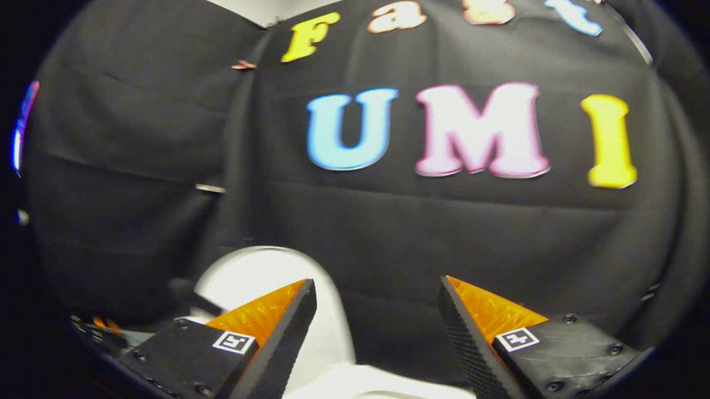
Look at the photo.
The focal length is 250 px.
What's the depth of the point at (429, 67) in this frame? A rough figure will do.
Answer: About 65cm
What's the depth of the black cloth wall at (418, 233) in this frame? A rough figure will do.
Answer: About 65cm
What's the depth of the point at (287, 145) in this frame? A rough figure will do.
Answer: About 90cm
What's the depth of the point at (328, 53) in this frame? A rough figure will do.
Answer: About 87cm
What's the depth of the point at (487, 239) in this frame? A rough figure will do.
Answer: About 56cm
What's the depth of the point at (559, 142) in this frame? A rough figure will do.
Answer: About 47cm
